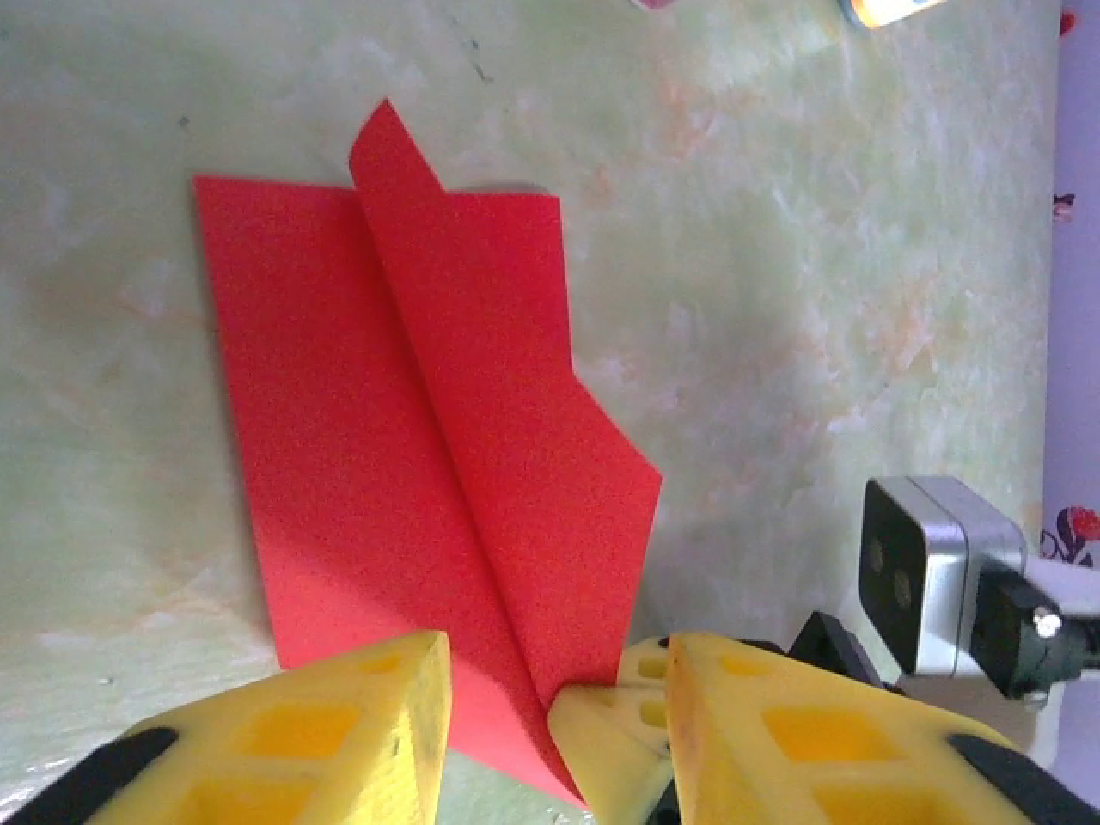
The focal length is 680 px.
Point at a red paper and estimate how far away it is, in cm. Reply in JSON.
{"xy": [440, 482], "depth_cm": 17.1}
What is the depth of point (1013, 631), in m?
0.146
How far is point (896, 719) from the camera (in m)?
0.067
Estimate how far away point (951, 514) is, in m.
0.164
